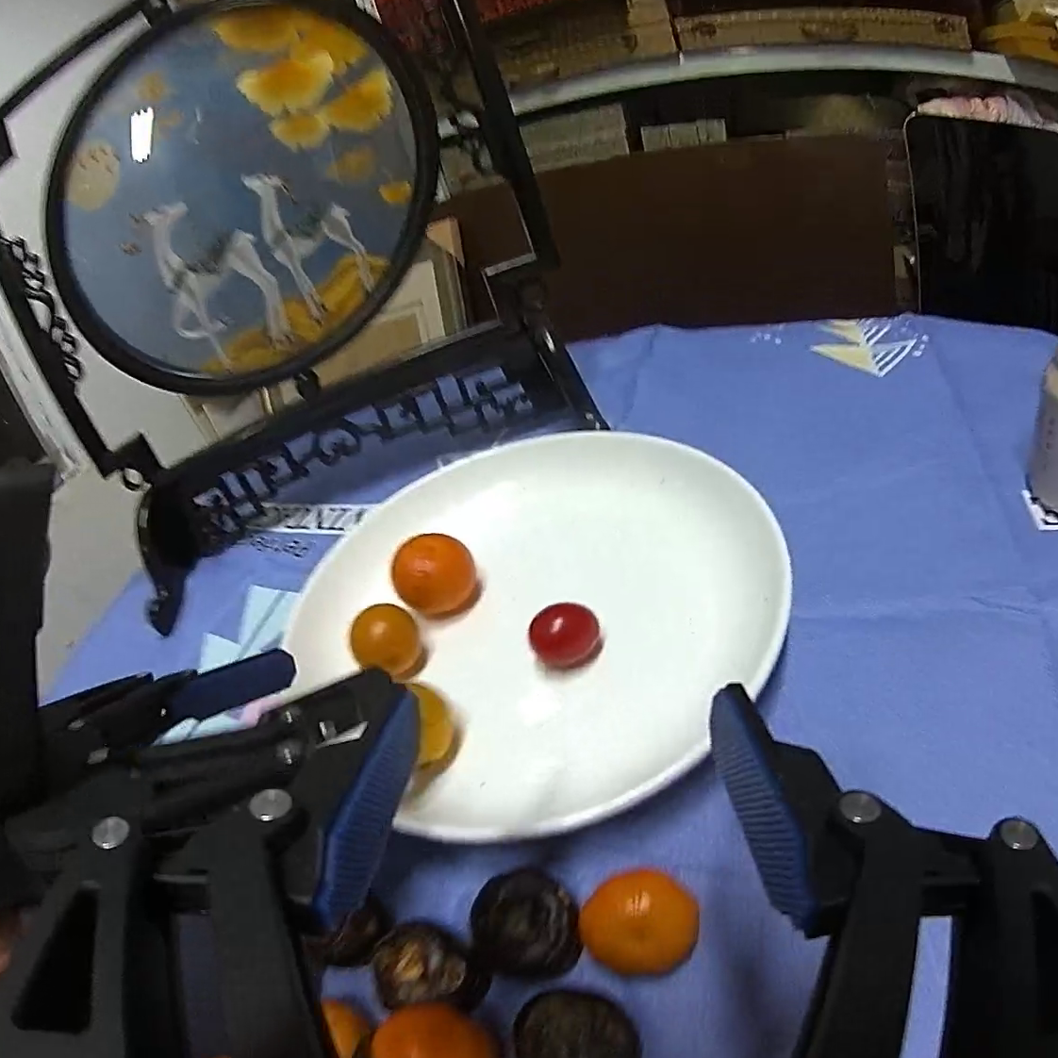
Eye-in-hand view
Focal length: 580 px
The red fruit sits 10in from the camera.
Looking through the camera, the black framed deer screen is about 12in away.
